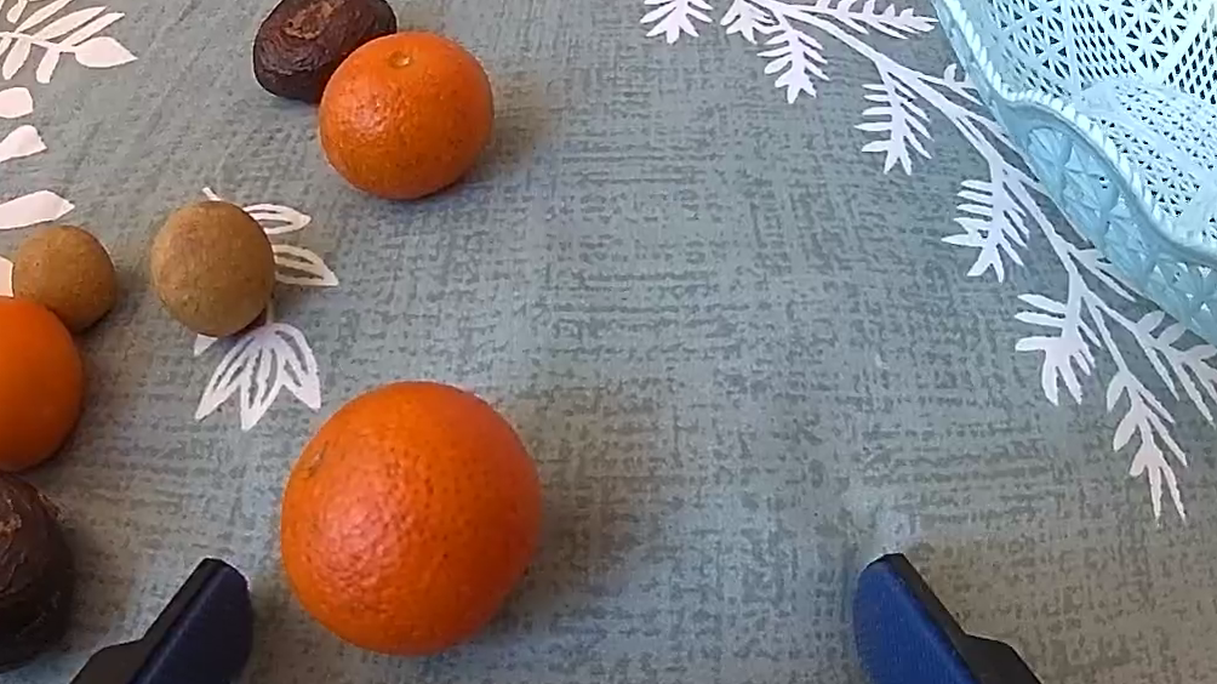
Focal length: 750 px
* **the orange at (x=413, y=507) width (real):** 3 centimeters
